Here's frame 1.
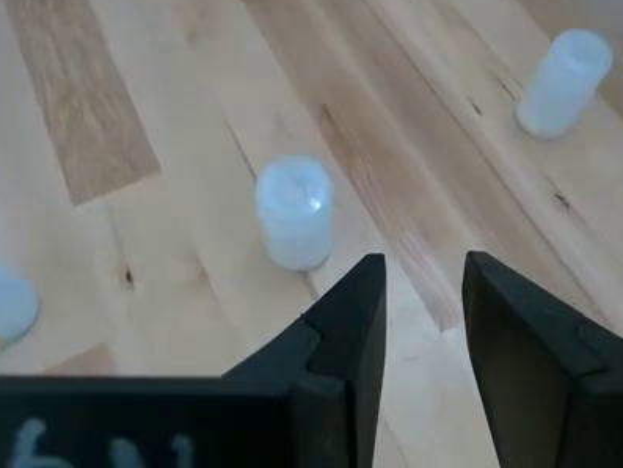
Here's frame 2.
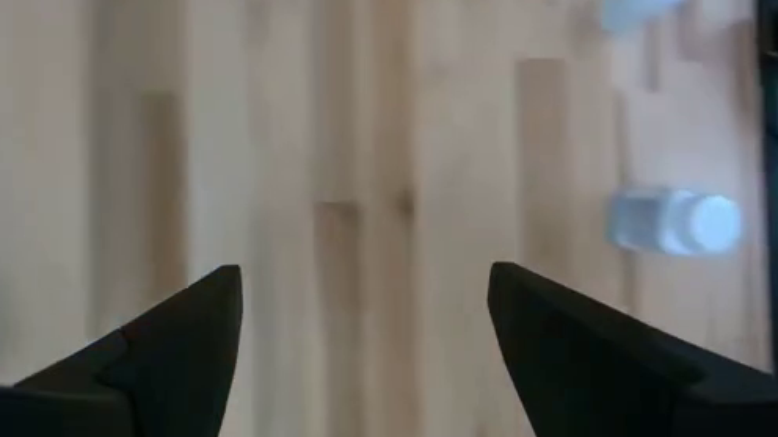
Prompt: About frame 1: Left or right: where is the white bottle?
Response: Right

